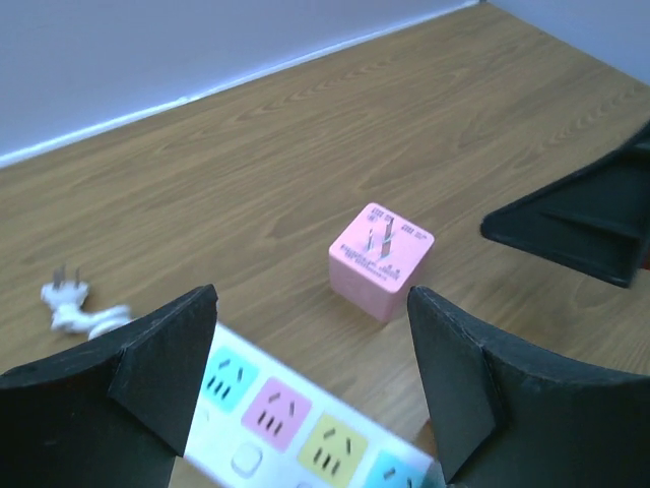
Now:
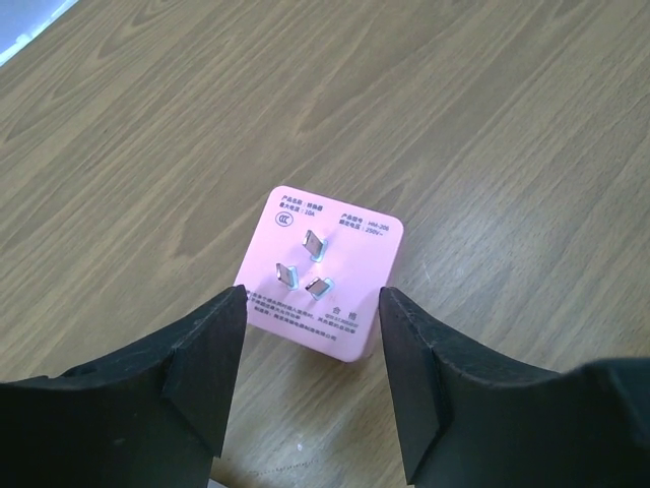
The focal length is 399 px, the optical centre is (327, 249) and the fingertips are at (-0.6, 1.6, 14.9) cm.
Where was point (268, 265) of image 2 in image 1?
[359, 236]
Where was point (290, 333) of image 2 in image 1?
[362, 271]
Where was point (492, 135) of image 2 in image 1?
[470, 217]
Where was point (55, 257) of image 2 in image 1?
[182, 221]
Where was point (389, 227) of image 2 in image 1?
[427, 237]
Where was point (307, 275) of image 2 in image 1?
[378, 246]
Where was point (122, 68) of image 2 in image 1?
[251, 129]
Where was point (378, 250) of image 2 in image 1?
[418, 246]
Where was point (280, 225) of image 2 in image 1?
[369, 220]
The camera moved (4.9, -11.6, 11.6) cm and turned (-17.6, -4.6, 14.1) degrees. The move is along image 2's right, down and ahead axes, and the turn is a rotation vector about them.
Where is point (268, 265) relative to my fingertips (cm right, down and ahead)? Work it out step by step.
Same point in image 1: (359, 236)
Lens distortion: small
Without the rotation = (359, 236) rotated by (17.6, 4.6, -14.1) degrees = (374, 96)
Shift in y = 96 - 265 = -169 px
Pixels from centre = 96 - 249 = -153 px
Depth = (focal length * move down - pixels from centre * move ahead) / shift = (399 * (-11.6) - (-153) * 11.6) / (-169) = (-4628.4 - (-1774.8)) / (-169) = -2853.6 / (-169) = 16.9 cm
Right of the camera = (x - centre x) * depth / focal length = (268 - 327) * 16.9 / 399 = -2.5 cm
Down from the camera = (y - centre y) * depth / focal length = (265 - 249) * 16.9 / 399 = 0.7 cm
From the fingertips = (right, down, depth) - fingertips = (-2.5, 0.7, 16.9) - (-0.6, 1.6, 14.9) = (-1.9, -0.9, 2.0) cm
Would the fingertips close on that exact spot? no
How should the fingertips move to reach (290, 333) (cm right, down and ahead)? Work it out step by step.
Same point in image 1: (362, 271)
Lens distortion: small
Without the rotation = (362, 271) rotated by (17.6, 4.6, -14.1) degrees = (385, 133)
Shift in y = 133 - 333 = -200 px
Pixels from centre = 133 - 249 = -116 px
Depth = (focal length * move down - pixels from centre * move ahead) / shift = (399 * (-11.6) - (-116) * 11.6) / (-200) = (-4628.4 - (-1345.6)) / (-200) = -3282.8 / (-200) = 16.4 cm
Right of the camera = (x - centre x) * depth / focal length = (290 - 327) * 16.4 / 399 = -1.5 cm
Down from the camera = (y - centre y) * depth / focal length = (333 - 249) * 16.4 / 399 = 3.5 cm
From the fingertips = (right, down, depth) - fingertips = (-1.5, 3.5, 16.4) - (-0.6, 1.6, 14.9) = (-0.9, 1.9, 1.5) cm
Would the fingertips close on that exact spot? no
